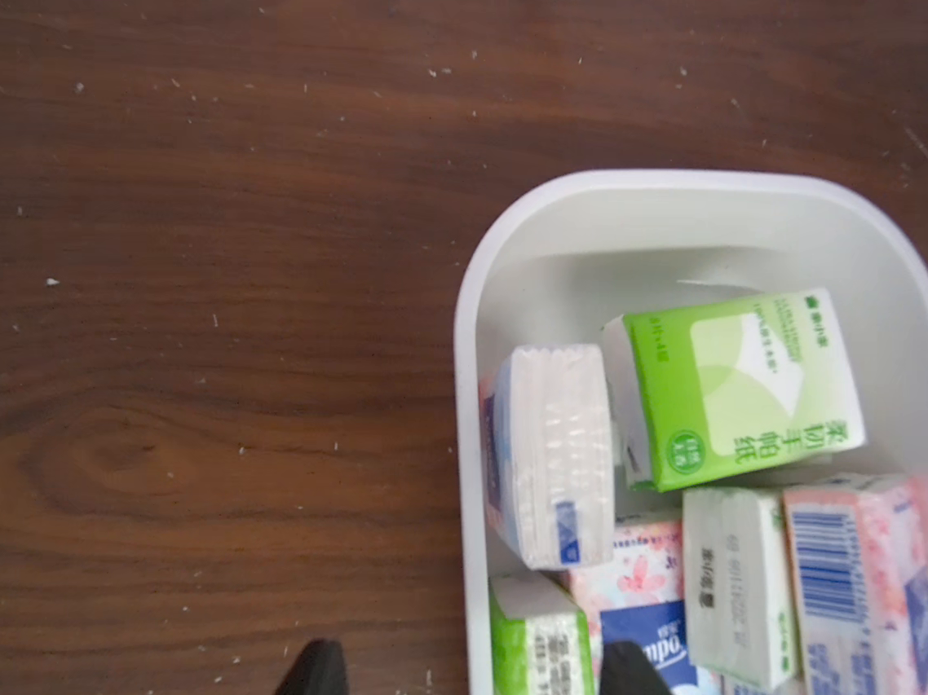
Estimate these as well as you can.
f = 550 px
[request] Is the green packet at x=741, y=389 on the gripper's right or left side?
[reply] right
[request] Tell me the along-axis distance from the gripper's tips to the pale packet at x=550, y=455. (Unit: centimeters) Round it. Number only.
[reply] 5
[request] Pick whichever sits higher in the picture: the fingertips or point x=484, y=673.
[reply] the fingertips
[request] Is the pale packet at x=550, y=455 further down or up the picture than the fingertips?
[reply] up
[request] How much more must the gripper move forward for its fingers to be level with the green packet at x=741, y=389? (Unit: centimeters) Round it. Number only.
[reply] 9
